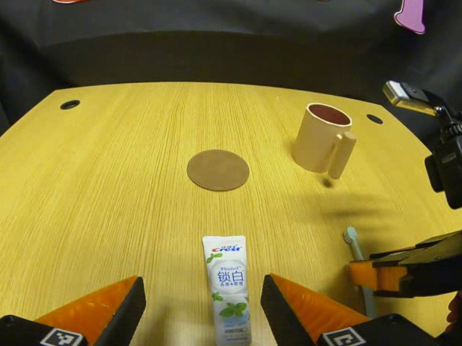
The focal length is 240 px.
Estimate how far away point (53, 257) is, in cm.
22.4
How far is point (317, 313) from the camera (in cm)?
9.2
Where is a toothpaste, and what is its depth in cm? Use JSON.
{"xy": [224, 249], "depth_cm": 23.5}
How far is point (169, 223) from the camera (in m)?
0.274
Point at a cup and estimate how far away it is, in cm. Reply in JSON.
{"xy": [324, 141], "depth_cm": 30.9}
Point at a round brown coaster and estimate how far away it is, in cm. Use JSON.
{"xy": [217, 169], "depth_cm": 34.3}
